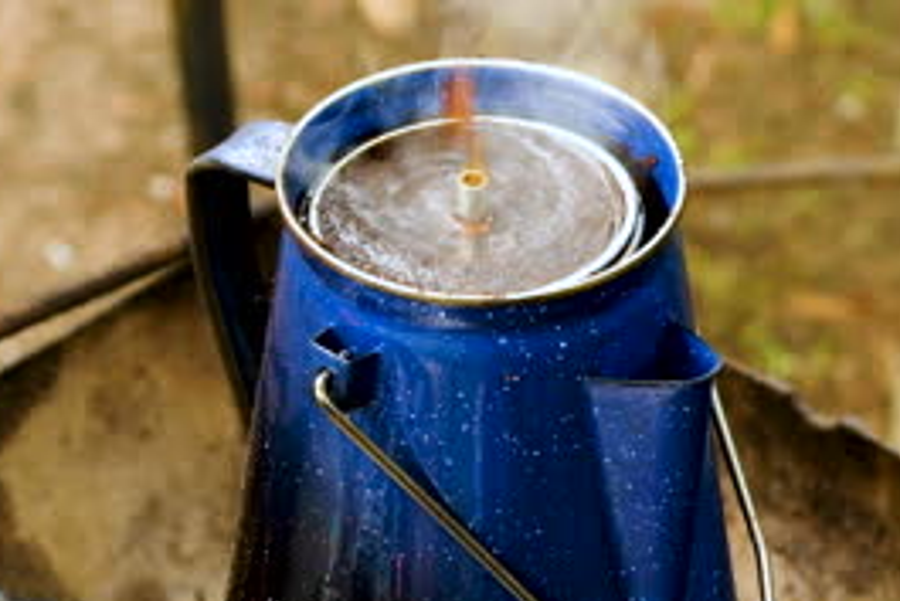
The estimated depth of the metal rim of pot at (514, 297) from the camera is 860 mm.
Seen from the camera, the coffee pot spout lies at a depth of 908 mm.
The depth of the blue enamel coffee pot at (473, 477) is 891 mm.
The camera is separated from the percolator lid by 906 mm.
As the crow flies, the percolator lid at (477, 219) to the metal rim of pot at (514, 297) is 54 mm.
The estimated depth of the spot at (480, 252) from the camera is 900 mm.
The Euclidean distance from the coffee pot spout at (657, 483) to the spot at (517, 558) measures 47 mm.
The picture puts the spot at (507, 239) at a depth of 905 mm.
